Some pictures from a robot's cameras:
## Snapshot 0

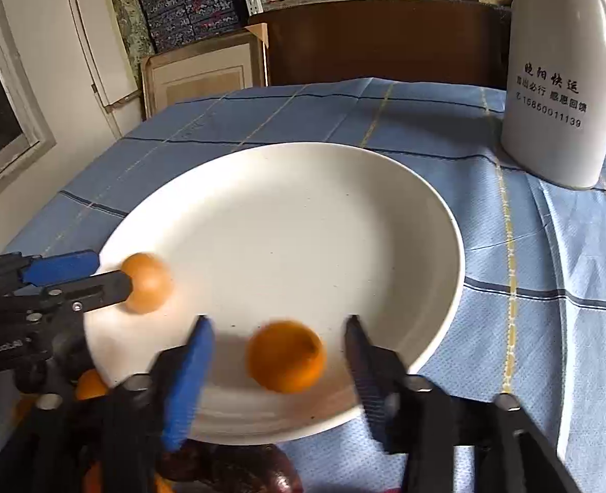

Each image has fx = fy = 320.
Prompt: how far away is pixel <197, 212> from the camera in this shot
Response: Somewhere near 0.274 meters.

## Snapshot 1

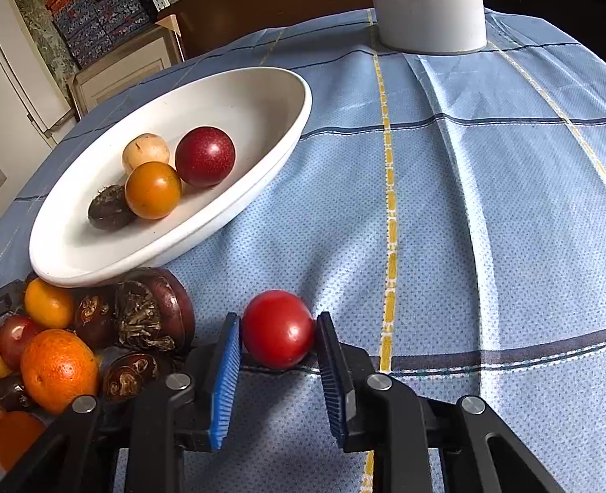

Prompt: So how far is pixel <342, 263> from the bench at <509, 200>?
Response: 0.098 meters

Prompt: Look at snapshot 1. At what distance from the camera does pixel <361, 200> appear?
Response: Somewhere near 0.171 meters.

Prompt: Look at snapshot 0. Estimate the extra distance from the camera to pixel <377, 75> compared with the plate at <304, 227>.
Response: Roughly 0.718 meters.

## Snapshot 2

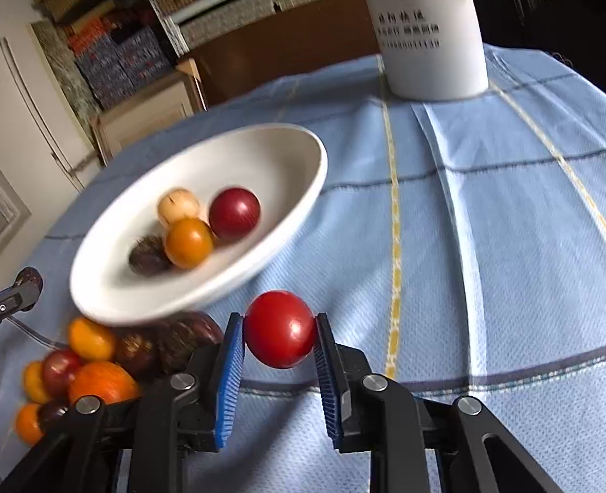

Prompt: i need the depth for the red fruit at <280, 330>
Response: About 0.111 meters from the camera.

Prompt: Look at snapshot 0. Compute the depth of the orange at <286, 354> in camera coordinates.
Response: I'd say 0.122 meters.

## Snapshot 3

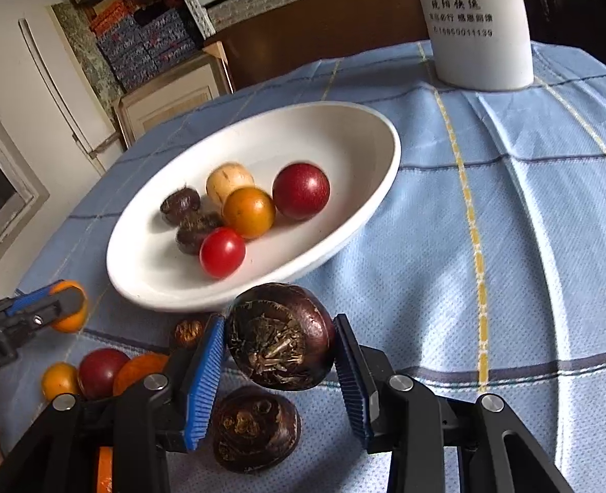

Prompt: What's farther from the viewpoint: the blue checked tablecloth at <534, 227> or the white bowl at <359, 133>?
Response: It's the white bowl.

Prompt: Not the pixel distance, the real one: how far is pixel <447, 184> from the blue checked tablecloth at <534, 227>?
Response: Best guess: 0.074 meters.

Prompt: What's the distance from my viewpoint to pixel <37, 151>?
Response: Looks like 0.946 meters.

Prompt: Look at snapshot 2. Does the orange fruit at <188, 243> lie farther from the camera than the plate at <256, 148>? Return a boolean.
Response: false

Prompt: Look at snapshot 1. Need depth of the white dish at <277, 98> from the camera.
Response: Close to 0.240 meters.

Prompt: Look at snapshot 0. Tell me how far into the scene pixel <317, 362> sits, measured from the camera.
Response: 0.125 meters.

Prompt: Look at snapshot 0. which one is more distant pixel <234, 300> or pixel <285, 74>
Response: That would be pixel <285, 74>.

